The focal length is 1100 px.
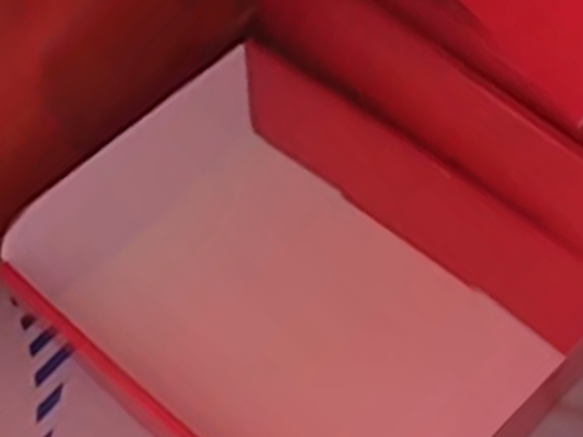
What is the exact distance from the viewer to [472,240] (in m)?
0.40

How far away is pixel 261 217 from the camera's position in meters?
0.44

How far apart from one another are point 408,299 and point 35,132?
14.9 centimetres

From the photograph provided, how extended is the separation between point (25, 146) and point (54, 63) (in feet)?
0.11

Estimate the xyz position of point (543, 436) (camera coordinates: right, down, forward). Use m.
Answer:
(0.088, 0.076, 0.376)

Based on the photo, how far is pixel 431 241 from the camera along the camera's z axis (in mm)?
416

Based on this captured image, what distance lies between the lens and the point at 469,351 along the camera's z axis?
39.6 cm

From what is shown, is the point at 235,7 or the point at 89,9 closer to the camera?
the point at 89,9

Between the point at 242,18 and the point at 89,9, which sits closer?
the point at 89,9

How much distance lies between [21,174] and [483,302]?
0.18 metres

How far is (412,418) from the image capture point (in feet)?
1.24

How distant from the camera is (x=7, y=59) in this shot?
370 millimetres

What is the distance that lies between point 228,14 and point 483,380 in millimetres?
177

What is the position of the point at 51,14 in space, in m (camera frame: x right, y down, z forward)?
(-0.080, -0.068, 0.372)

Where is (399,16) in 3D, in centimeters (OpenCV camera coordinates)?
(3.8, -7.0, 38.5)

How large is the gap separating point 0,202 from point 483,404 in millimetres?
191

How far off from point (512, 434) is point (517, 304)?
49 mm

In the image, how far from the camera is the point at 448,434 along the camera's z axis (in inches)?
14.73

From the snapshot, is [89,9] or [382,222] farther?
[382,222]

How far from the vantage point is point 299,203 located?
436mm

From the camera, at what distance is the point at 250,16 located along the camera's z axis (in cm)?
44.9
